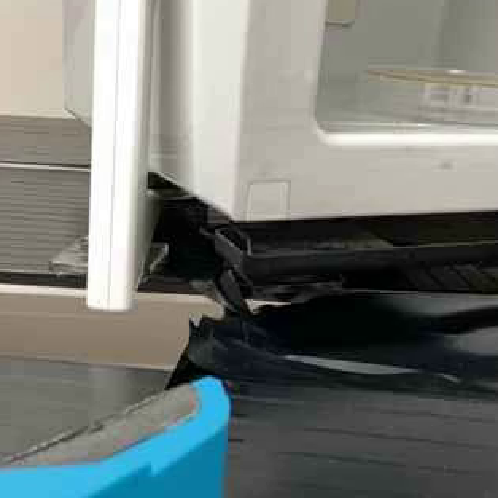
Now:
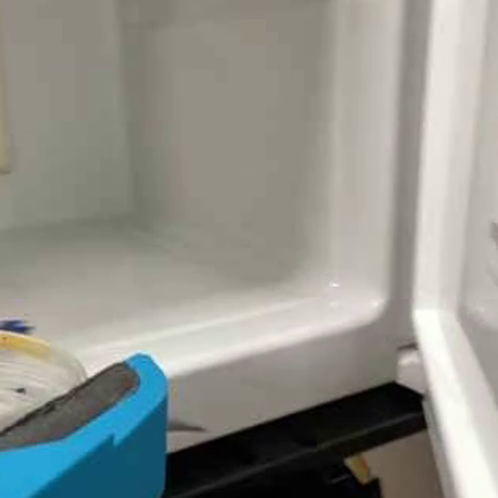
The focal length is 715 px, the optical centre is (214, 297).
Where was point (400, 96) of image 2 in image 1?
out of view
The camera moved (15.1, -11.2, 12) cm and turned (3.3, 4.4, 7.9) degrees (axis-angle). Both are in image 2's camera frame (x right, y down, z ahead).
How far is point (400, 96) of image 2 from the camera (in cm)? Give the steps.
Same point in image 1: out of view, so can't triangulate
Depth: about 27.2 cm
